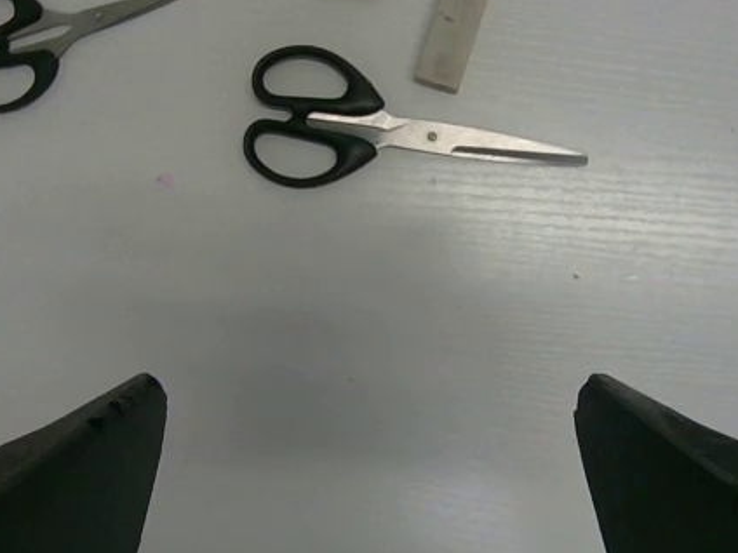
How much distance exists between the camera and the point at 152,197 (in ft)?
1.082

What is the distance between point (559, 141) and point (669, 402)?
0.131m

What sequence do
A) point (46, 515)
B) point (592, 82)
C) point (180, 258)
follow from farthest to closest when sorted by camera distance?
1. point (180, 258)
2. point (592, 82)
3. point (46, 515)

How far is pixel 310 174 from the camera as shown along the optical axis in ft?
1.053

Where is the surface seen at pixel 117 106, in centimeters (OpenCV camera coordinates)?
(-12.0, -8.1, 32.8)

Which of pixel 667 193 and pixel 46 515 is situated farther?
pixel 667 193

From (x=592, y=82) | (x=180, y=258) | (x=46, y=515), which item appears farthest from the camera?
(x=180, y=258)

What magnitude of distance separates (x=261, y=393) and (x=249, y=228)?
0.080 m

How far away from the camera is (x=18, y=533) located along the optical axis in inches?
3.44

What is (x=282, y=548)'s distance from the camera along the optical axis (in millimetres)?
337

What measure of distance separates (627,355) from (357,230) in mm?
138

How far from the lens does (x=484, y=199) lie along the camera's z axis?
0.316 meters

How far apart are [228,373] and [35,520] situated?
243mm

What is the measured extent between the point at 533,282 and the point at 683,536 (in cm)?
22.6

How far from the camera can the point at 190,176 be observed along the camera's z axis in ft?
1.074

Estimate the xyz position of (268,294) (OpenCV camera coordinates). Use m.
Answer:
(-0.048, 0.009, 0.328)

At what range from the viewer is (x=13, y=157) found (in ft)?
1.097

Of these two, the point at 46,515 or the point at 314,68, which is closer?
the point at 46,515

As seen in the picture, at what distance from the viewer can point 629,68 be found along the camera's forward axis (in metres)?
0.306

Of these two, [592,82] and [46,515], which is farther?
[592,82]

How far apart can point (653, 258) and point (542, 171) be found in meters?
0.065

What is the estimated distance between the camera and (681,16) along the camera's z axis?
30.3 centimetres

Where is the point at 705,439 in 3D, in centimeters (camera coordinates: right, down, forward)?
(5.0, 2.4, 10.0)
